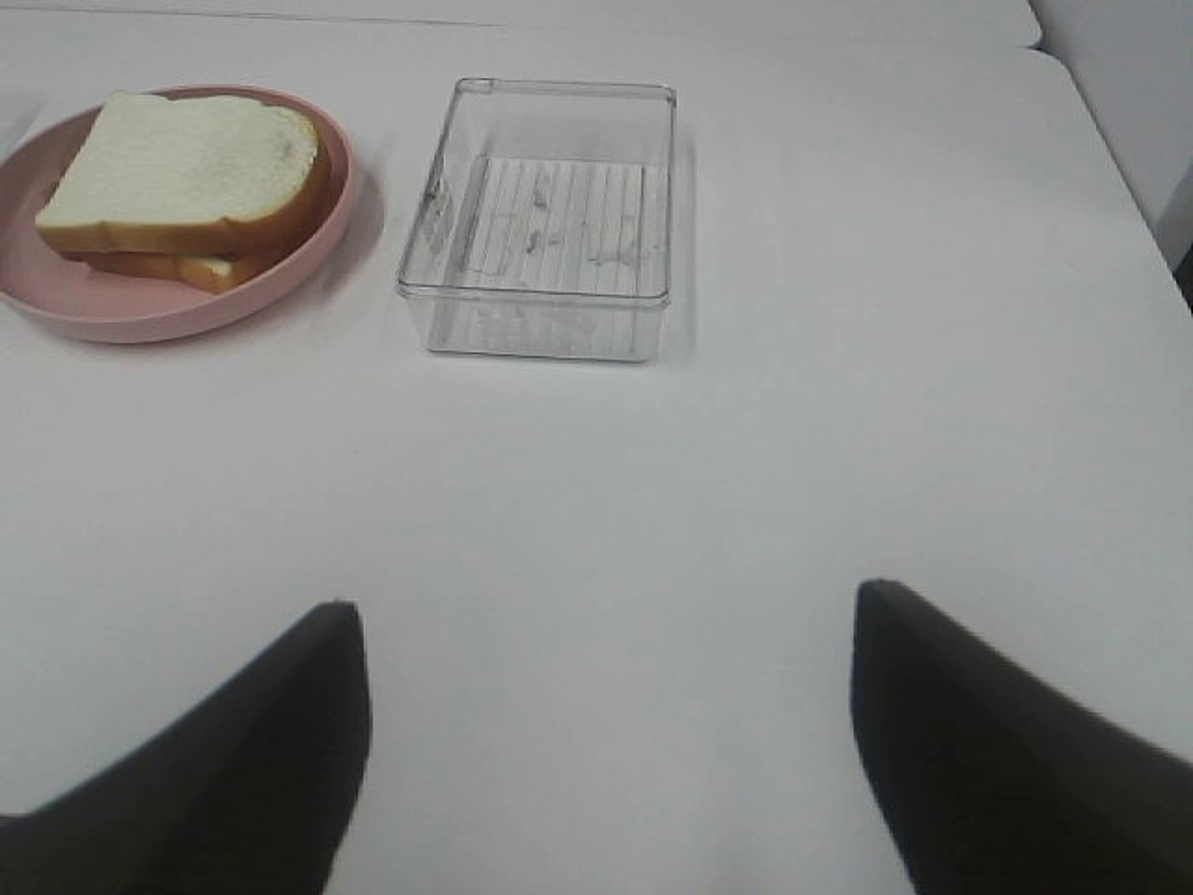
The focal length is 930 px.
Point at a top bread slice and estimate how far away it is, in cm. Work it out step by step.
Position in the image: (205, 176)
Edge pixels: (67, 172), (318, 177)
Size in the image = √((318 - 67)² + (177 - 172)²) = 251 px
True size ≈ 13.1 cm
Distance from the camera = focal length · true size / size in the image = 930 · 13.1 / 251 = 48.5 cm
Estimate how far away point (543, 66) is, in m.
0.657
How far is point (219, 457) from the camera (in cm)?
43.3
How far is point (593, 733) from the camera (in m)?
0.348
